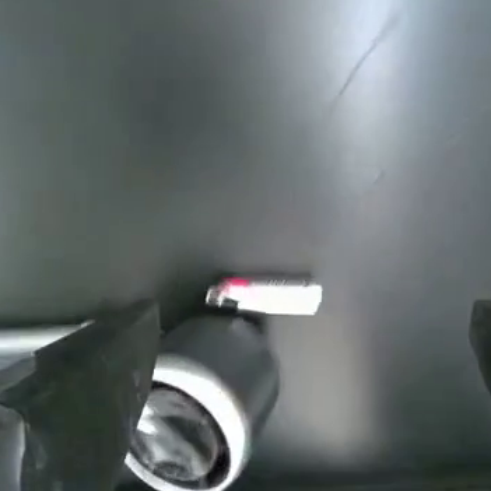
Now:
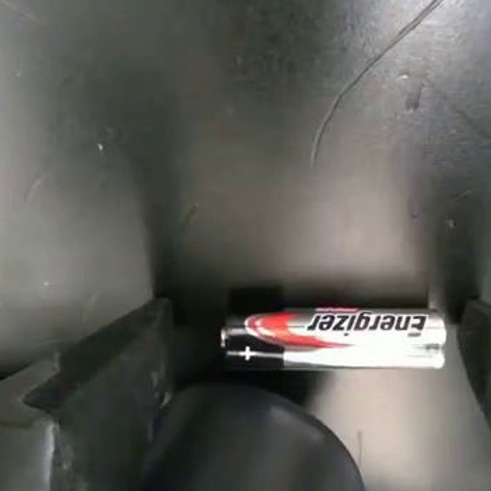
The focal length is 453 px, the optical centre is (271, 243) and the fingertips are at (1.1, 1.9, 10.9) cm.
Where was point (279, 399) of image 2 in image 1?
[240, 321]
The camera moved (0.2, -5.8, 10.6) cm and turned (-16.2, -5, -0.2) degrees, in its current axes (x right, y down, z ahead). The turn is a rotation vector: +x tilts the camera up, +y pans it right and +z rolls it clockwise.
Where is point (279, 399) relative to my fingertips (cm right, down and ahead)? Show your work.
Match in image 1: (240, 321)
Lens distortion: small
With the camera's turn undone = (240, 321) rotated by (16.2, 5, 0.2) degrees = (280, 192)
Disparity in y = 192 - 399 = -207 px
Pixels from centre = 192 - 243 = -51 px
Depth = (focal length * move down - pixels from centre * move ahead) / disparity = (453 * (-5.8) - (-51) * 10.6) / (-207) = (-2627.4 - (-540.6)) / (-207) = -2086.8 / (-207) = 10.1 cm
Right of the camera = (x - centre x) * depth / focal length = (279 - 271) * 10.1 / 453 = 0.2 cm
Down from the camera = (y - centre y) * depth / focal length = (399 - 243) * 10.1 / 453 = 3.5 cm
Offset = (right, down, depth) - fingertips = (0.2, 3.5, 10.1) - (1.1, 1.9, 10.9) = (-0.9, 1.6, -0.8) cm
Would the fingertips close on that exact spot? maybe
